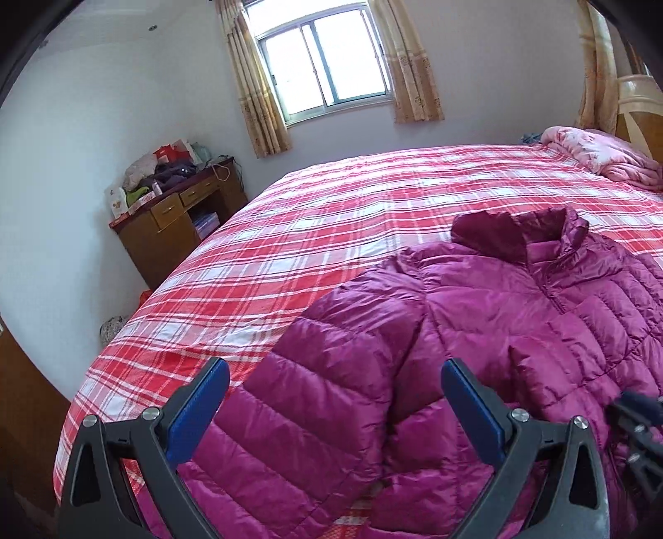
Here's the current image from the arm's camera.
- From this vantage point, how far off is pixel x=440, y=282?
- 0.259 meters
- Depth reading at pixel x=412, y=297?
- 0.240 meters
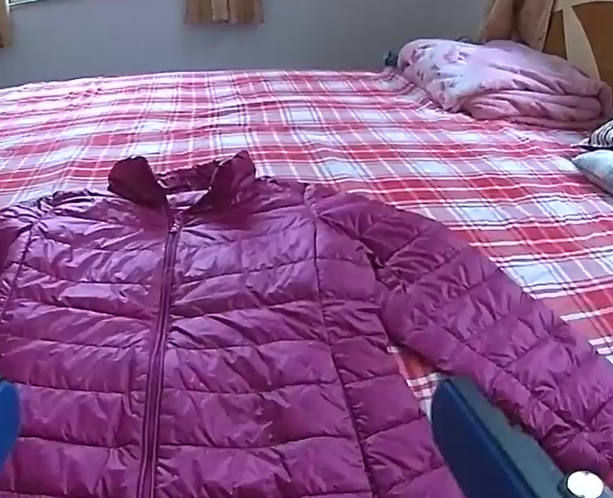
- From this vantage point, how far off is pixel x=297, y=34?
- 2.319 meters
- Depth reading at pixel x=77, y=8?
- 2.080 meters
